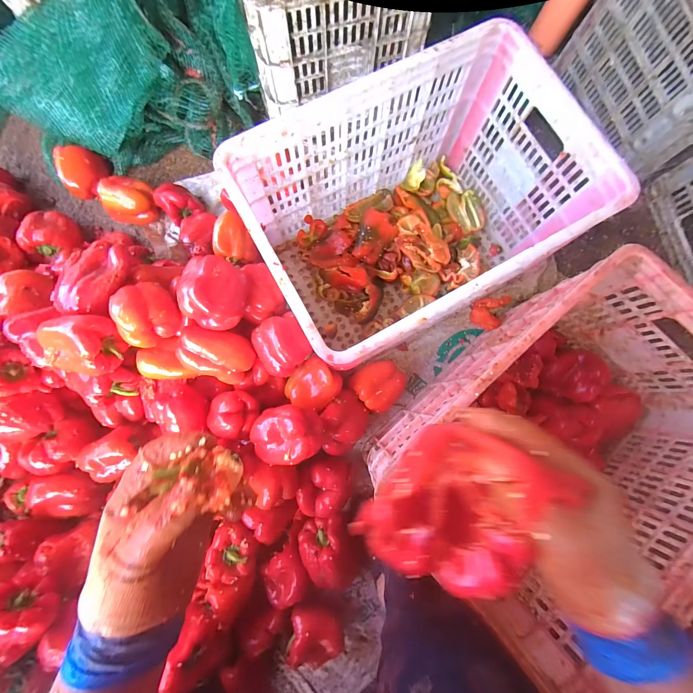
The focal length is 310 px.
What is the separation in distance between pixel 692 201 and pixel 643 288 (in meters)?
0.442

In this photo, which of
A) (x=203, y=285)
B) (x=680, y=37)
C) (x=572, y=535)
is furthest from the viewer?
(x=680, y=37)

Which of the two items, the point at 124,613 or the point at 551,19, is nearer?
the point at 124,613

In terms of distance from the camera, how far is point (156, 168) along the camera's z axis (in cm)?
73.5

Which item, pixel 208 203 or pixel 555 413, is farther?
pixel 208 203

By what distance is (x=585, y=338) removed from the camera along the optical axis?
62.0cm

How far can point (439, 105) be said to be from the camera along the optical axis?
565 millimetres

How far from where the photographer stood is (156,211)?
2.243 feet

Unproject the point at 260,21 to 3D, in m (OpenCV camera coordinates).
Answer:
(-0.144, -0.542, 0.510)

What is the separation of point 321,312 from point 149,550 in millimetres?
538

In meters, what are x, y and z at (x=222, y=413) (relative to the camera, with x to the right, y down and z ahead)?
(-0.210, 0.113, 0.519)

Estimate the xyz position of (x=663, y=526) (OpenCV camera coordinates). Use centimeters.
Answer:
(46.2, 26.2, 44.6)

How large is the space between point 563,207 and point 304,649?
88.8 centimetres

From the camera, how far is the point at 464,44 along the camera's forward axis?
0.471 meters

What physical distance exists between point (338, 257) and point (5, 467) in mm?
762

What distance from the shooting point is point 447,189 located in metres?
0.697

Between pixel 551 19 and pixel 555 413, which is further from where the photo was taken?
pixel 551 19

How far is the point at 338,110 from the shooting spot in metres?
0.465

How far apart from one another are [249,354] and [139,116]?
0.588 meters

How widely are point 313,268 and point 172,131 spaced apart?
18.96 inches

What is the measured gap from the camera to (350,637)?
0.598 m

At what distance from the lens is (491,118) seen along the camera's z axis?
0.573m

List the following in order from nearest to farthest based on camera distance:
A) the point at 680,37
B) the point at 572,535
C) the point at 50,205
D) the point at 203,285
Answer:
1. the point at 572,535
2. the point at 203,285
3. the point at 680,37
4. the point at 50,205
